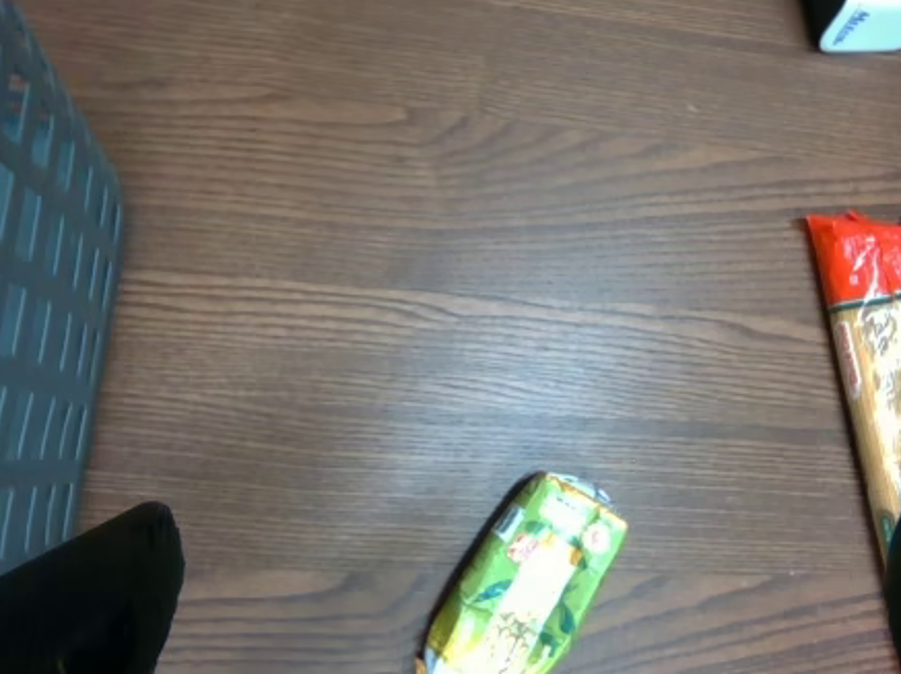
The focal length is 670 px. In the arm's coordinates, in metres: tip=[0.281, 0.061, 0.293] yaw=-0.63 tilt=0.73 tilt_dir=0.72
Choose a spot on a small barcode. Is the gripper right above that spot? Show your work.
Small barcode: pixel (508, 526)
Where the gripper would land: (421, 491)
Error right in the image ≈ 0.046 m
Error up in the image ≈ -0.017 m
Image right, in the arm's axes = (cos(yaw), sin(yaw)) = (cos(-0.63), sin(-0.63)) = (0.808, -0.589)
Image up, in the arm's axes = (-sin(yaw), cos(yaw)) = (0.589, 0.808)
Move = error right * image right + error up * image up = 0.046 * (0.808, -0.589) + (-0.017) * (0.589, 0.808) = (0.027, -0.041) m
Target = tip + move = (0.281, 0.061) + (0.027, -0.041) = (0.308, 0.020) m
Length of the move = sqrt(0.027^2 + (-0.041)^2) = 0.049 m
Lined up (within 0.02 m)? 0.049 >= 0.02, so no
